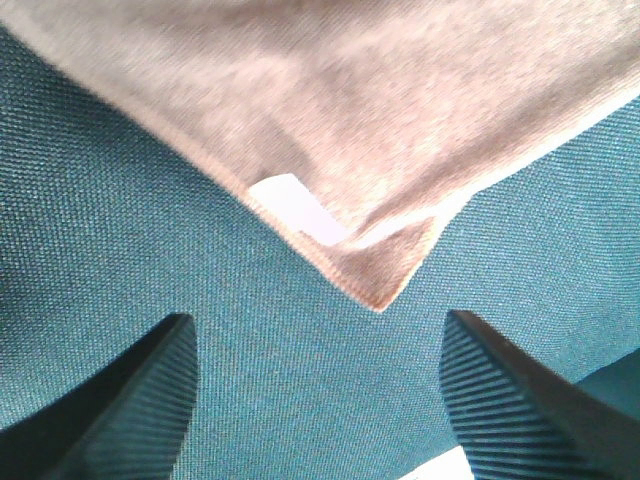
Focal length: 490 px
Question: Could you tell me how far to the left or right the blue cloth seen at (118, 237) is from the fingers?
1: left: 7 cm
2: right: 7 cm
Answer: 1

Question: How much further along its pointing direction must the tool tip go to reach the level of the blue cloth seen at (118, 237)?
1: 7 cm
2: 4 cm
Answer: 1

